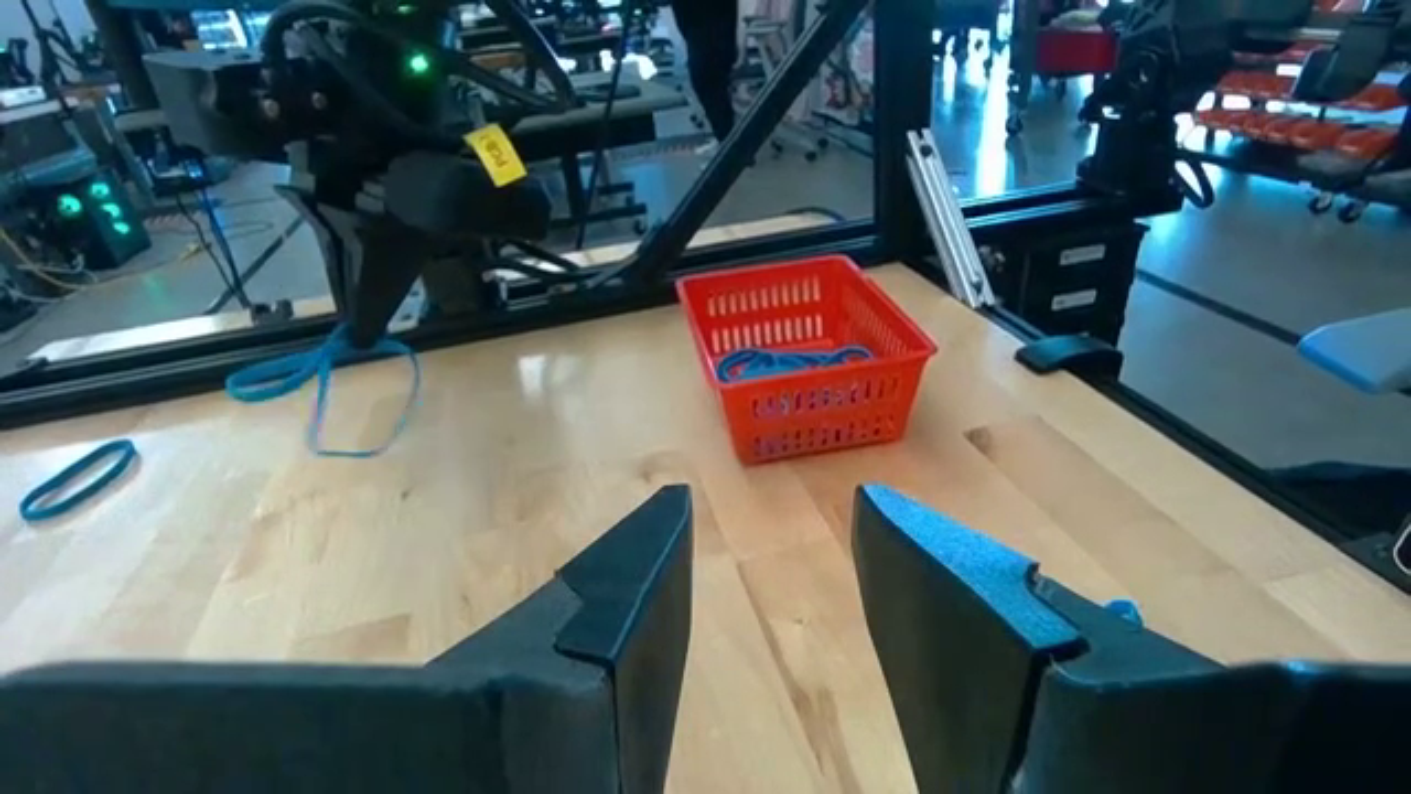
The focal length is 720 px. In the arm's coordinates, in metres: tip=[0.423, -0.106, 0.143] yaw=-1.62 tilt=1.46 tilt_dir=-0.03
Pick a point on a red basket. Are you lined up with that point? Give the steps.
Red basket: at (801, 305)
Where the gripper would land if lowered straight down: below the image
Error right in the image ≈ 0.037 m
Error up in the image ≈ 0.364 m
Image right, in the arm's axes = (cos(yaw), sin(yaw)) = (cos(-1.62), sin(-1.62)) = (-0.049, -0.999)
Image up, in the arm's axes = (-sin(yaw), cos(yaw)) = (0.999, -0.049)
Move = error right × image right + error up × image up = 0.037 × (-0.049, -0.999) + 0.364 × (0.999, -0.049) = (0.362, -0.055) m
Goal = tip + move = (0.423, -0.106) + (0.362, -0.055) = (0.785, -0.161) m
Distance to move = √(0.362² + (-0.055)²) = 0.366 m
Lined up (within 0.02 m)? 0.366 ≥ 0.02, so no
